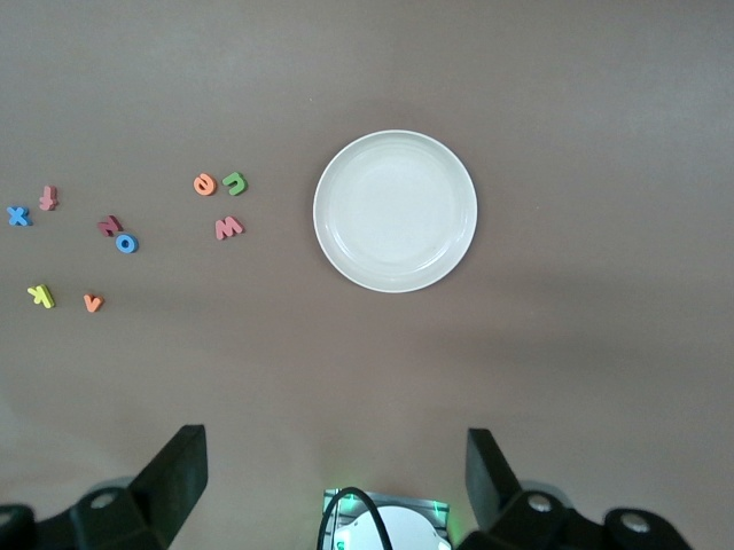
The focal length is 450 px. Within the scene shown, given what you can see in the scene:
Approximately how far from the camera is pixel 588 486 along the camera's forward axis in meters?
0.66

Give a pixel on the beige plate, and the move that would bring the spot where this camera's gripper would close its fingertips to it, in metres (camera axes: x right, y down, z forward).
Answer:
(396, 211), offset (0.044, -0.142, 0.393)

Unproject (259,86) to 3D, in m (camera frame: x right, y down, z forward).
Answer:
(-0.132, -0.229, 0.530)

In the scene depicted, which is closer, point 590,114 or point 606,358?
point 590,114

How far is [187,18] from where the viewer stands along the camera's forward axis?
1.682ft

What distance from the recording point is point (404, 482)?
678mm

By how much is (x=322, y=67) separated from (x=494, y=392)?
1.578 feet

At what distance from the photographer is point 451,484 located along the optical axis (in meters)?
0.67

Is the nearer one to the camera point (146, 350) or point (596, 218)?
point (596, 218)

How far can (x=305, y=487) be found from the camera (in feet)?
2.28

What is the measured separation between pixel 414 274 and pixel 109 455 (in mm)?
570

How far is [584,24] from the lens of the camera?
489mm

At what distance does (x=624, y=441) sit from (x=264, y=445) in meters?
0.53

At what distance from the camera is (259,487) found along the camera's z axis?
701mm

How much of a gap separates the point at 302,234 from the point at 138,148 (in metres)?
0.23

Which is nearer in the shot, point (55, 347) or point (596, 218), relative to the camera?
point (596, 218)

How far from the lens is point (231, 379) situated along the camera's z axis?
649 millimetres

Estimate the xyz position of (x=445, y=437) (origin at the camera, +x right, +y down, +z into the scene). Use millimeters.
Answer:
(111, 235, 649)
